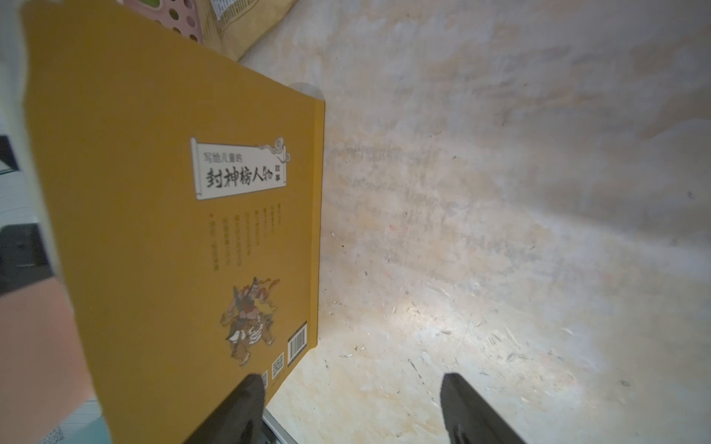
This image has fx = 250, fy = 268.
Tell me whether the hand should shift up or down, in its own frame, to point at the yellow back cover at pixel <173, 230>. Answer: Up.
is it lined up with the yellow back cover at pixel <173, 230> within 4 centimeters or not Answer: No.
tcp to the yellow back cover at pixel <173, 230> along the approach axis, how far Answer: About 1.7 inches.
